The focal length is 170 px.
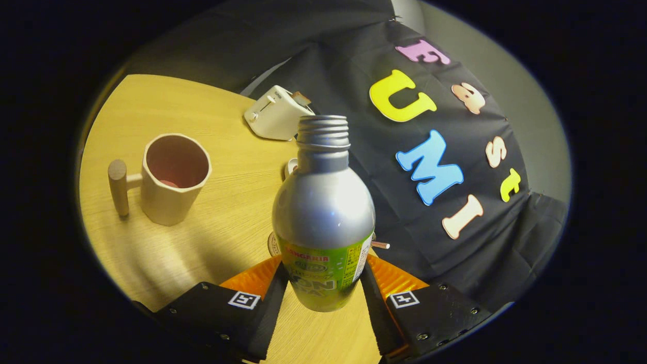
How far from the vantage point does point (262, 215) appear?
333mm

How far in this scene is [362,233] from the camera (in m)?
0.09

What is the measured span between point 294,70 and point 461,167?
1.11m

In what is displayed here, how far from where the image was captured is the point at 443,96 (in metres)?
0.62

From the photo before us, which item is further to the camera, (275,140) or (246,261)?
(275,140)

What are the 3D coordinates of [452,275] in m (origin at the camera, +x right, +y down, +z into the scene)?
(0.648, 0.529, 0.528)

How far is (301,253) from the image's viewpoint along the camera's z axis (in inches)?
3.35

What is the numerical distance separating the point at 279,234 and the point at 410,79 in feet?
3.25

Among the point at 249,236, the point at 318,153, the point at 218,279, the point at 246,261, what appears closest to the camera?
the point at 318,153

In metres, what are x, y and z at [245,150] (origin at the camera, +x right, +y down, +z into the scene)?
(-0.224, -0.107, 0.444)

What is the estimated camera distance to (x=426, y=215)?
2.330ft

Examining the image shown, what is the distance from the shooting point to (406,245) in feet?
2.42

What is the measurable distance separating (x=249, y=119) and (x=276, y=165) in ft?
0.71

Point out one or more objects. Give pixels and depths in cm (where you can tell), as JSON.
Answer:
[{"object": "silver bottle", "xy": [322, 213], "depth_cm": 7.9}, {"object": "wooden table", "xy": [197, 115], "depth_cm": 37.3}, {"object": "thin round disc", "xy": [273, 243]}, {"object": "beige cup", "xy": [170, 176]}, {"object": "white toaster", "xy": [276, 112], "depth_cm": 47.3}]

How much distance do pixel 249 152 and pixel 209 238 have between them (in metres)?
0.32

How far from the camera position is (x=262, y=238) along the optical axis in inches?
11.35

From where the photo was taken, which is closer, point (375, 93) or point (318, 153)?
point (318, 153)

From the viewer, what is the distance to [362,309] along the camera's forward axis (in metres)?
0.32
